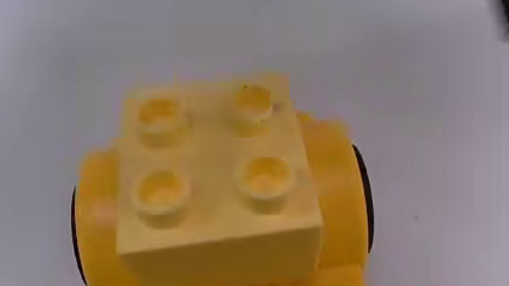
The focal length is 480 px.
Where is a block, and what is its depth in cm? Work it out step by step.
Position in the image: (220, 214)
Endpoints: (120, 198), (310, 173)
Apparent size = √((310 - 120)² + (198 - 173)²) = 192 px
Physical size ≈ 3.2 cm
Distance = focal length × physical size / apparent size = 480 × 3.2 / 192 = 8.0 cm
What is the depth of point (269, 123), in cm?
8.6
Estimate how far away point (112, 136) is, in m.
0.141
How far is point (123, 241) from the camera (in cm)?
7.5
